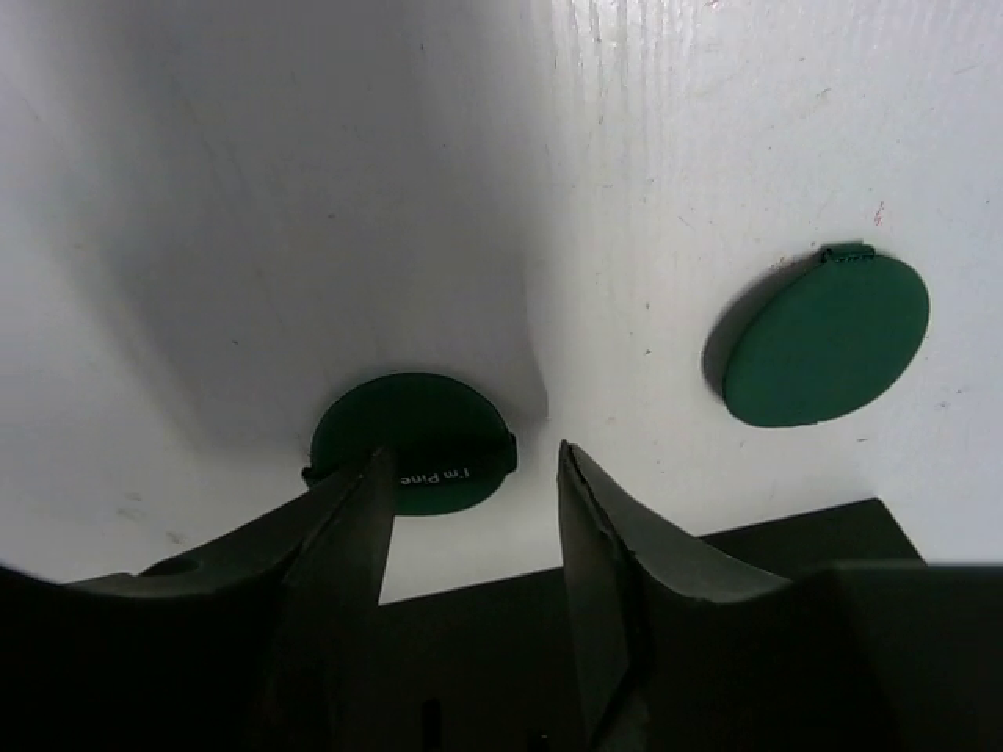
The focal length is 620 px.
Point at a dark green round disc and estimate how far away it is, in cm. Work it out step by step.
Position in the image: (840, 332)
Edges: (743, 420), (911, 270)
Apparent span = sqrt((911 - 743)^2 + (420 - 270)^2) = 225 px
True span: about 5.1 cm
Depth = focal length * true span / apparent span = 620 * 5.1 / 225 = 14.1 cm
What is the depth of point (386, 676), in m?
0.196
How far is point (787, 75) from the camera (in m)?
0.110
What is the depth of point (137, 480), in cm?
16.3
